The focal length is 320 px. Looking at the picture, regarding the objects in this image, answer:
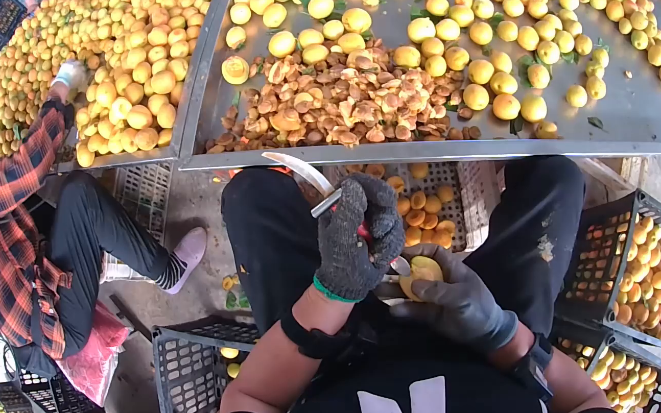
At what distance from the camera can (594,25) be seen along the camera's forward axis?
457mm

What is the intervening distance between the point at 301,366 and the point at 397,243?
0.578 ft

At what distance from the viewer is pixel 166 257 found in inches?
32.27

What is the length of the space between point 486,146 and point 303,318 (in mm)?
352

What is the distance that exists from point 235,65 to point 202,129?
13.7 centimetres

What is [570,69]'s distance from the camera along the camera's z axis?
45.5 cm

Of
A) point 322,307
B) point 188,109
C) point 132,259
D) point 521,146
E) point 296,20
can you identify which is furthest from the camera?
point 132,259

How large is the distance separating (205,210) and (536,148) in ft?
2.96

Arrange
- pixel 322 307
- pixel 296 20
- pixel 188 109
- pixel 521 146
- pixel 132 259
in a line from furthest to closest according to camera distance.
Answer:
pixel 132 259
pixel 296 20
pixel 188 109
pixel 521 146
pixel 322 307

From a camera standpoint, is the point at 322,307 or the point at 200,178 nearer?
the point at 322,307

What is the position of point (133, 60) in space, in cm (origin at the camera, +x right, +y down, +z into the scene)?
(-41.8, -28.9, 50.5)

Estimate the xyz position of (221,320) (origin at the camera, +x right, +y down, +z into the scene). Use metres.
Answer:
(-0.334, 0.354, 0.881)

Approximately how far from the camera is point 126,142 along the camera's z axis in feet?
1.66

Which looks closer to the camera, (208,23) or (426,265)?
(426,265)

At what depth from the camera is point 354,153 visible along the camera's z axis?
442mm

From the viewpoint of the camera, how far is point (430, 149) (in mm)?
428

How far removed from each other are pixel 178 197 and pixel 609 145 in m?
1.17

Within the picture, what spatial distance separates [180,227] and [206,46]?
618mm

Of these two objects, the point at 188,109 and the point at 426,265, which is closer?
the point at 426,265

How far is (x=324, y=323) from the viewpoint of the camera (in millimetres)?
309

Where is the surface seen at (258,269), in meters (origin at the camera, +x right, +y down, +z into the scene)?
(-0.100, 0.087, 0.423)

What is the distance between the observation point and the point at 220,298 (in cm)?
89.4

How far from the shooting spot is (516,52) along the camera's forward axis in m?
0.49
